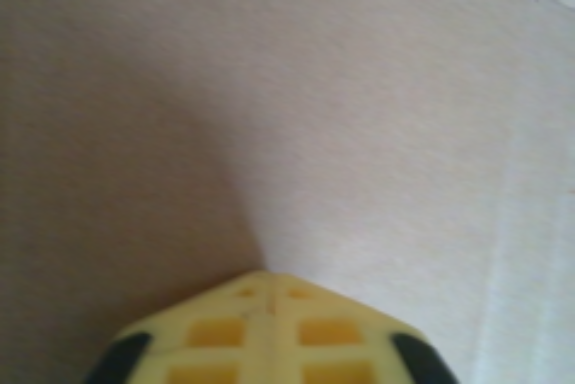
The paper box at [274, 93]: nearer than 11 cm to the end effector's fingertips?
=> Yes.
